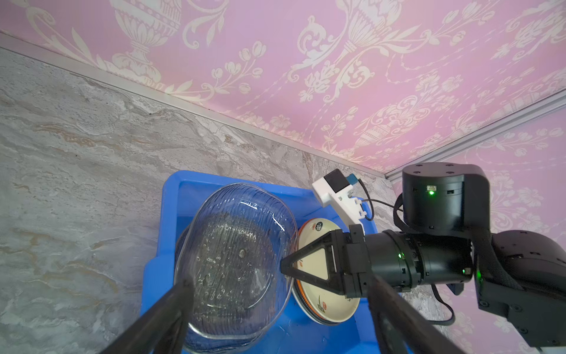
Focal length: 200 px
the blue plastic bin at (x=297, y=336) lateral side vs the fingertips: Right
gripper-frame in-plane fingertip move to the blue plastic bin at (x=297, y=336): Right by 2.5 centimeters, down by 24.7 centimeters
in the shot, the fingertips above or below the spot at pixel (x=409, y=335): Above
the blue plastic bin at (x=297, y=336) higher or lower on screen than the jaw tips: Lower
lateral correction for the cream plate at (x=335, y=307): Right
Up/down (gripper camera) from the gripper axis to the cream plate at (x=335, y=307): Down
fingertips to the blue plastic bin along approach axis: 9.9 centimeters
